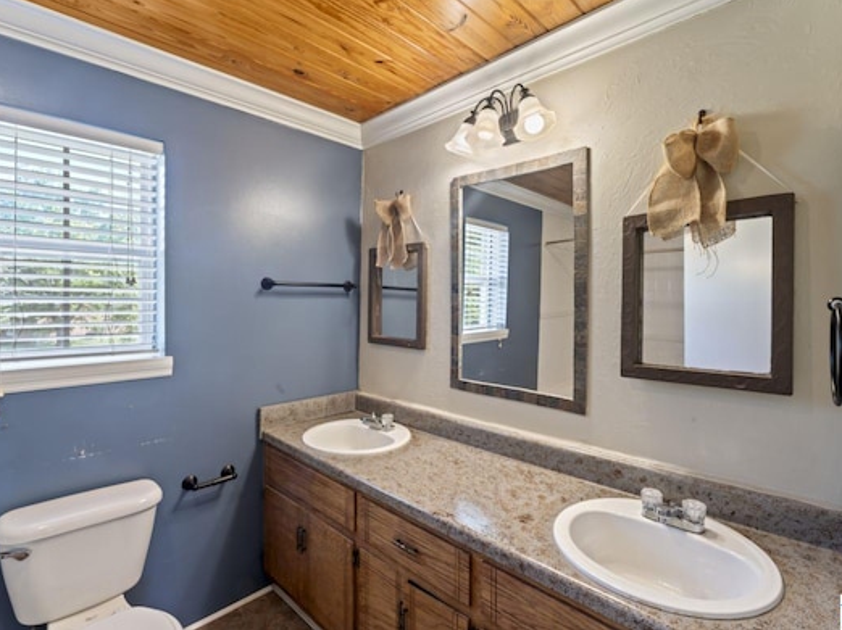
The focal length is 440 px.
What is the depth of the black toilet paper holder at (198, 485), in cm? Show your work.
Endpoints: (181, 487), (237, 471)
Real size ≈ 25.0 cm
Size in the image = √((237 - 181)² + (487 - 471)²) = 58 px
Depth = focal length × real size / size in the image = 440 × 25.0 / 58 = 189.7 cm
